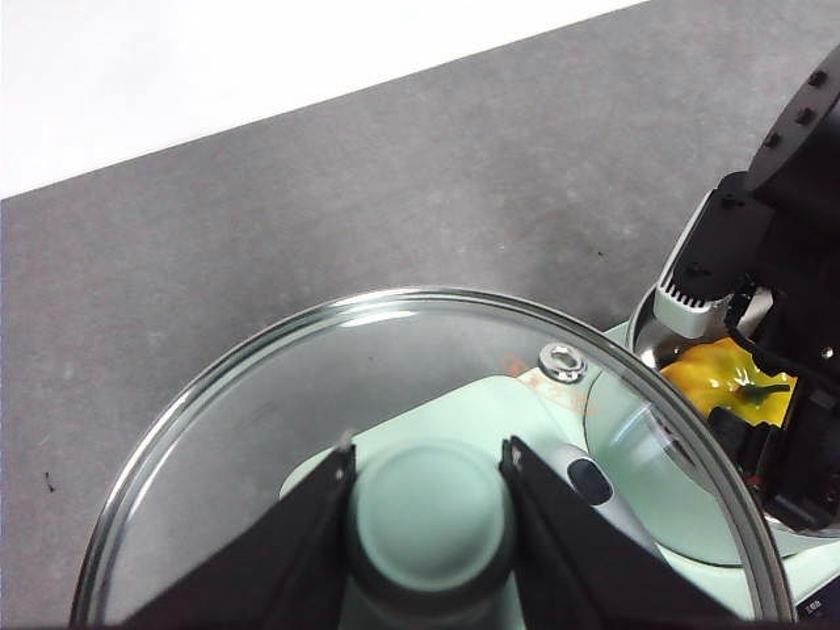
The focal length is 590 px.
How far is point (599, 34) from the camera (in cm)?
69.4
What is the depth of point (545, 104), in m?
0.62
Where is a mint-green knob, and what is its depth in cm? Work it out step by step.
Position in the image: (429, 515)
Opposite edges: (348, 528), (513, 528)
Span in pixels = 513 - 348 = 165 px
True span ~ 2.7 cm
Distance = focal length * true span / span in pixels = 590 * 2.7 / 165 = 9.7 cm
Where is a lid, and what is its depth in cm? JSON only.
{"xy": [240, 432], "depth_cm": 15.3}
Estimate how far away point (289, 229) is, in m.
0.52
